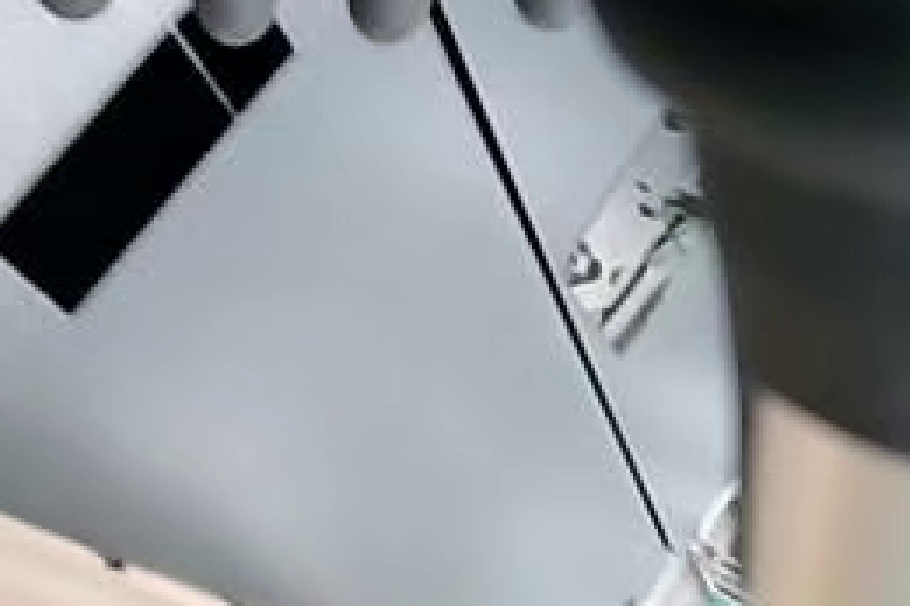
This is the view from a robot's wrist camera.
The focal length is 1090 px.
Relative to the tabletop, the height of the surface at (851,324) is 18 cm.
